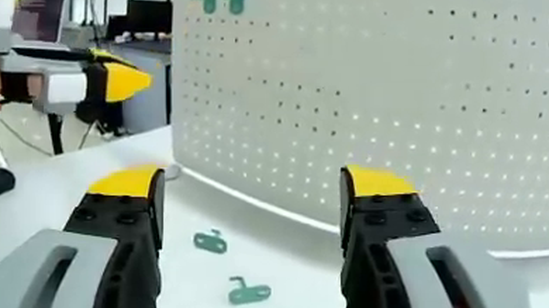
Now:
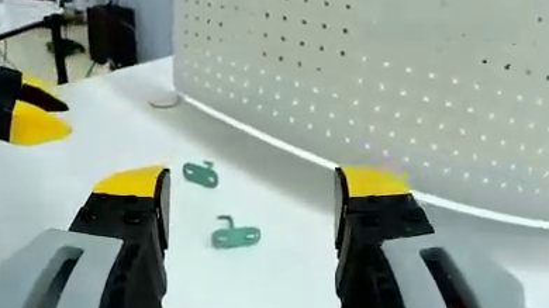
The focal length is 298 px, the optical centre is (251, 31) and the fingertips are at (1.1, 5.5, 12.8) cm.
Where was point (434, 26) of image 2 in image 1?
[417, 90]
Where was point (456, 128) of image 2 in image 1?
[442, 169]
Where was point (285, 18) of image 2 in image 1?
[281, 100]
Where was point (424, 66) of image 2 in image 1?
[410, 119]
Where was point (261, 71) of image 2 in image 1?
[259, 148]
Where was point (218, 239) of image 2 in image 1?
[231, 297]
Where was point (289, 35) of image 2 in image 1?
[286, 114]
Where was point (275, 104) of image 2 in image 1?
[273, 177]
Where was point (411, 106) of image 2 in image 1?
[400, 155]
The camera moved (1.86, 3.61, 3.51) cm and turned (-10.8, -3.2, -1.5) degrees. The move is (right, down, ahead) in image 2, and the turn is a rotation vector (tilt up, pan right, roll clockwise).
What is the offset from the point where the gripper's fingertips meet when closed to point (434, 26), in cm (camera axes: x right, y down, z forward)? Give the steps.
Match in image 1: (417, 90)
Lens distortion: too large to triangulate
Depth ≈ 24.8 cm
Right of the camera ≈ 17.6 cm
Down from the camera ≈ -0.5 cm
Offset = (right, down, depth) - fingertips = (17.6, -0.5, 24.8) - (1.1, 5.5, 12.8) = (16.5, -6.0, 12.0) cm
Between the fingers? no
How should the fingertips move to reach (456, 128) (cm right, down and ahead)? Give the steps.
Match in image 1: (442, 169)
Lens distortion: too large to triangulate
Depth ≈ 24.1 cm
Right of the camera ≈ 21.1 cm
Down from the camera ≈ 10.0 cm
Offset = (right, down, depth) - fingertips = (21.1, 10.0, 24.1) - (1.1, 5.5, 12.8) = (20.0, 4.5, 11.3) cm
Between the fingers? no
